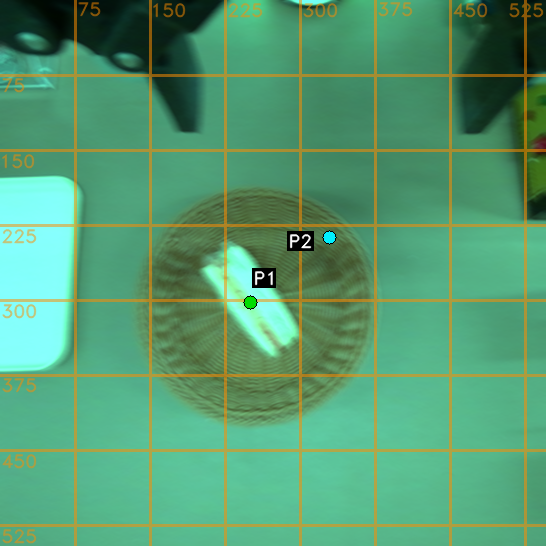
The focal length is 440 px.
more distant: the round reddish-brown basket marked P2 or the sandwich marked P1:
the round reddish-brown basket
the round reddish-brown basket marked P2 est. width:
29 cm
